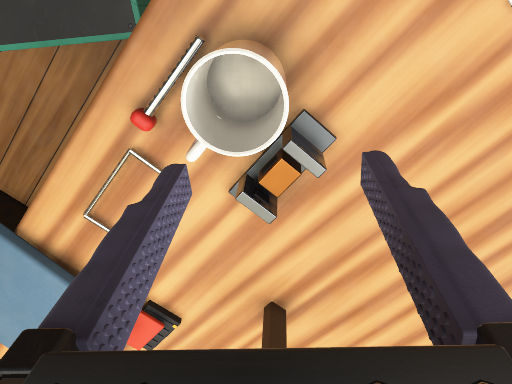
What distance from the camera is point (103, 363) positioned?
6.2cm

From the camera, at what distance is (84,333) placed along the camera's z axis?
0.082m

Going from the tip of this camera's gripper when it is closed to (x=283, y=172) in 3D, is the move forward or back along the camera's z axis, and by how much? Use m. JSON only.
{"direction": "forward", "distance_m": 0.208}

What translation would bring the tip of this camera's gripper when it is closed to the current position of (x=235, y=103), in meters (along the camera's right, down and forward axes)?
(-0.030, -0.086, 0.209)

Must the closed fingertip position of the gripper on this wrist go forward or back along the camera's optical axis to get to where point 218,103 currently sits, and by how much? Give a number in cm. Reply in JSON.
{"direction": "forward", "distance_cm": 21.0}

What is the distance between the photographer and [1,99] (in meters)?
1.173

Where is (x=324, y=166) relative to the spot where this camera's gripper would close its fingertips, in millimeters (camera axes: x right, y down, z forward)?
(61, -17, 188)

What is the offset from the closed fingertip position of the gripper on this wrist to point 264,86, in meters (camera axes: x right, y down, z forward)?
(0.001, -0.101, 0.198)

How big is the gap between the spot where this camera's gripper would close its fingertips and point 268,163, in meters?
0.225

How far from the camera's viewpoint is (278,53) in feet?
1.166

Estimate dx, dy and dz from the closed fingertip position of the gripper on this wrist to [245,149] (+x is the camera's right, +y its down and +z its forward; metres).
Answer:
(-0.018, -0.029, 0.148)

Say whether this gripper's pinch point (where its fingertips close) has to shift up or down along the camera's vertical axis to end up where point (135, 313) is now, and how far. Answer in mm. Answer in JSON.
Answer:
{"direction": "down", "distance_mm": 45}

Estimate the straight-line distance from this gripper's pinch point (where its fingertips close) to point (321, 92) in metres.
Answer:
0.233

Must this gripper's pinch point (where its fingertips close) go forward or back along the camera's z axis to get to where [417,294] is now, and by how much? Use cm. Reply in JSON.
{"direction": "back", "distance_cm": 7.0}

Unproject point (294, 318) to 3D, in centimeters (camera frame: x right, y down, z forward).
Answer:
(5.8, 19.1, 53.3)

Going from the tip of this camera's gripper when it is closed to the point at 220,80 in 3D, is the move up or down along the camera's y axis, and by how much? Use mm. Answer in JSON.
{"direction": "up", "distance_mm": 107}

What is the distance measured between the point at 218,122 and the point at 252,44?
82 millimetres

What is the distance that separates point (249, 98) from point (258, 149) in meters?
0.089

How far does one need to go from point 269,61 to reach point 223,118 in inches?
4.30

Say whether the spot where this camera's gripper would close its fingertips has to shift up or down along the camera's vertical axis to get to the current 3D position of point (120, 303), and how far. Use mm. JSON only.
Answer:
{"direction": "down", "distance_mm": 39}
